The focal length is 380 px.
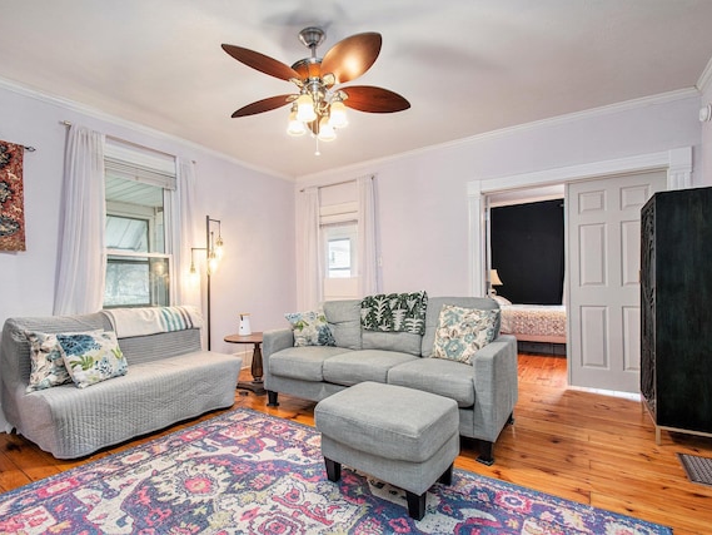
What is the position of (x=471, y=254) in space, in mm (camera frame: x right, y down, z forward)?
(1238, -135, 4110)

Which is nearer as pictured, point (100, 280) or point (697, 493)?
point (697, 493)

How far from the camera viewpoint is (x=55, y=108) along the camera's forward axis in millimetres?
2989

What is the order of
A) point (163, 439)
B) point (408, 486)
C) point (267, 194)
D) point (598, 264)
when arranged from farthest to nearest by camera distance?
point (267, 194)
point (598, 264)
point (163, 439)
point (408, 486)

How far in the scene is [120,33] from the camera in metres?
2.22

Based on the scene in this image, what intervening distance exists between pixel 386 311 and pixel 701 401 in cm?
212

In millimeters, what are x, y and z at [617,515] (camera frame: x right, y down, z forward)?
(1185, 1126, 1752)

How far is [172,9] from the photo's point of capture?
204cm

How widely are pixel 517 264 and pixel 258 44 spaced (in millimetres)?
6031

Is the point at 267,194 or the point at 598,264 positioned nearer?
the point at 598,264

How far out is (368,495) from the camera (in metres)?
1.89

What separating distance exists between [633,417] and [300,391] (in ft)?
8.58

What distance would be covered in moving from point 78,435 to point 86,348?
22.0 inches

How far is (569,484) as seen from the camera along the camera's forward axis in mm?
2026

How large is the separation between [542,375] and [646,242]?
2.05 meters

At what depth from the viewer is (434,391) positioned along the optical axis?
2438 mm

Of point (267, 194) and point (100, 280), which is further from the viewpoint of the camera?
point (267, 194)

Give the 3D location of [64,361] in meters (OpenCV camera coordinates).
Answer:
(-1.92, 0.62, 2.40)

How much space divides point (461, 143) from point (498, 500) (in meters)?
3.47

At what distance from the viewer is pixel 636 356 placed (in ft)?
11.5

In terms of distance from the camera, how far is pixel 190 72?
104 inches

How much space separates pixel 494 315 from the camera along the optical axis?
2.84m

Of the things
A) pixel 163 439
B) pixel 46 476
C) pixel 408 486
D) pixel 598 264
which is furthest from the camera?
pixel 598 264
